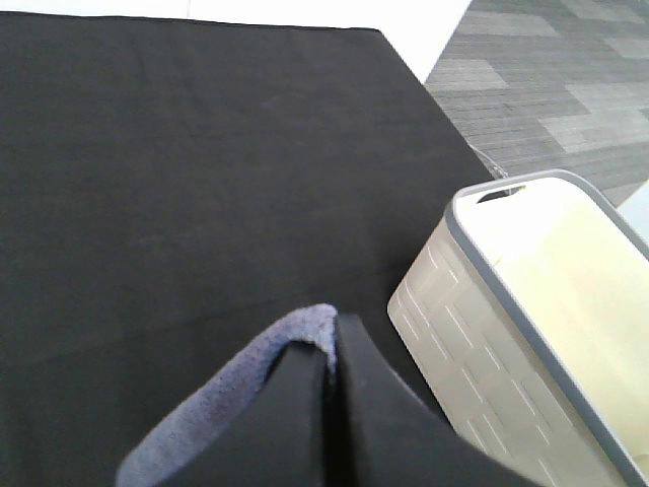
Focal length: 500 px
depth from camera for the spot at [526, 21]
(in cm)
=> ~337.0 centimeters
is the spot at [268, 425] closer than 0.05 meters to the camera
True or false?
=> false
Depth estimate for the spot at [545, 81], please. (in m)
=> ~2.903 meters
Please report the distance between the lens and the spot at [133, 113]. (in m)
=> ~0.751 meters
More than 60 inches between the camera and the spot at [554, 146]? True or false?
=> true
